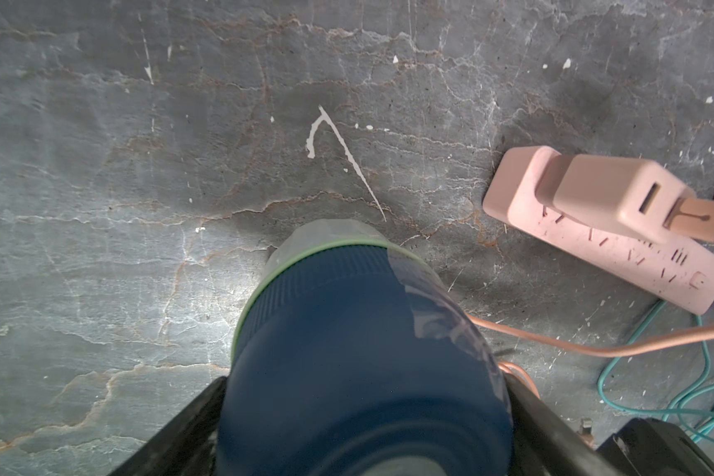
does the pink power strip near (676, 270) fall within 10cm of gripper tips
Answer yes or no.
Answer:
no
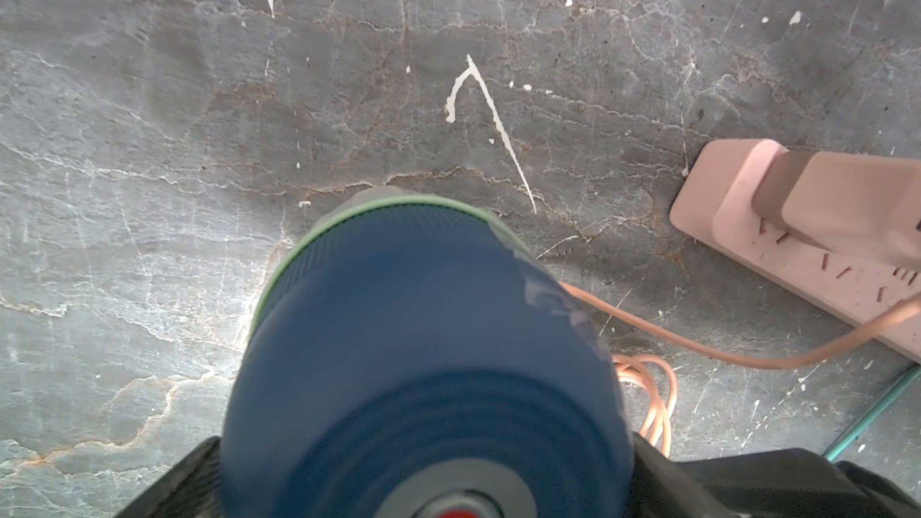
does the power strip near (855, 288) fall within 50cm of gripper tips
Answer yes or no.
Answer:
yes
